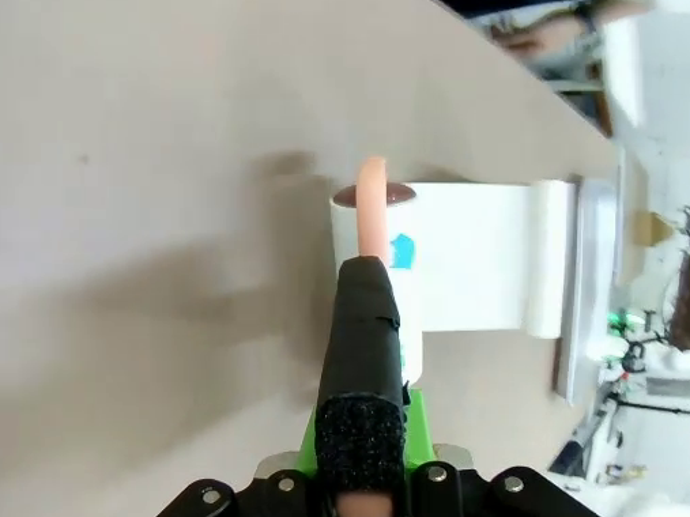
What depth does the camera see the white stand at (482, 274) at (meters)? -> 0.326 m
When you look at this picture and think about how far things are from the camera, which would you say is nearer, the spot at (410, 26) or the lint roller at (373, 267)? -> the lint roller at (373, 267)
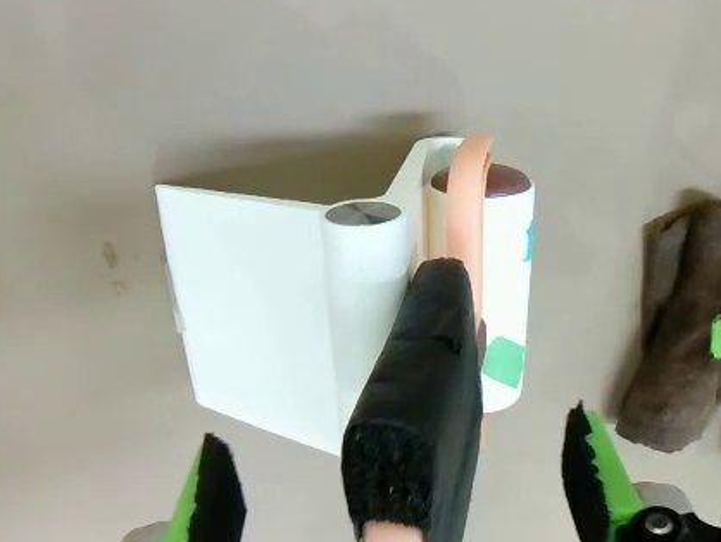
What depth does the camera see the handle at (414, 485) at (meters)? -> 0.108 m
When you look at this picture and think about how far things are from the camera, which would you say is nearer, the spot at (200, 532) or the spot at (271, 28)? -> the spot at (200, 532)
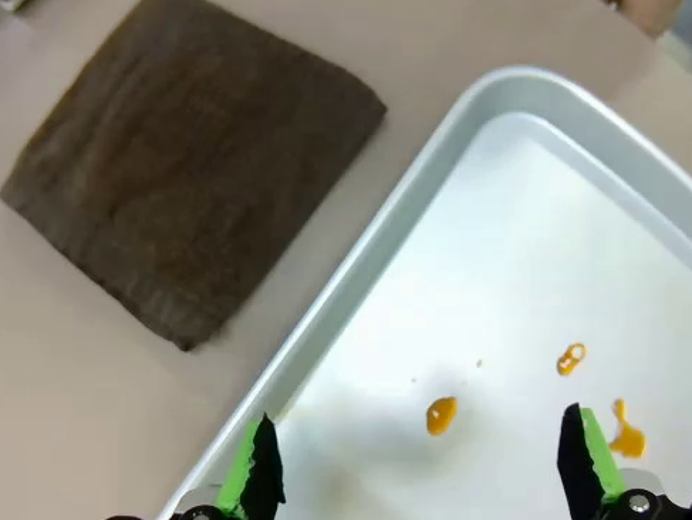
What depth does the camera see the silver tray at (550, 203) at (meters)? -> 0.262 m
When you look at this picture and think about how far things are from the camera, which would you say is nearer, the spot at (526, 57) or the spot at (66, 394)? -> the spot at (66, 394)
